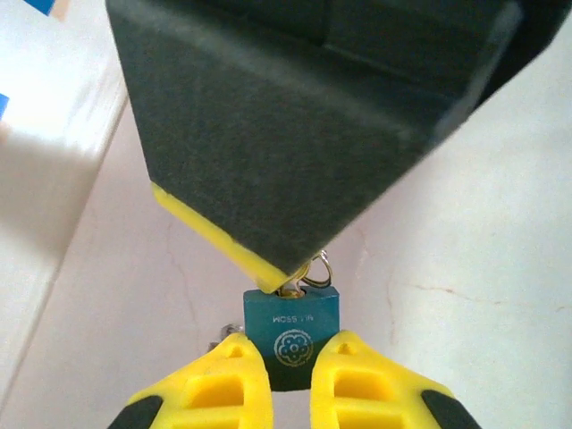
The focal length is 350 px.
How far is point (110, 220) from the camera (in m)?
0.45
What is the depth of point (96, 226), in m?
0.47
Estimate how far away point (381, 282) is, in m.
0.21
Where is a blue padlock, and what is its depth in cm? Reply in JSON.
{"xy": [289, 330], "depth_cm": 8.5}
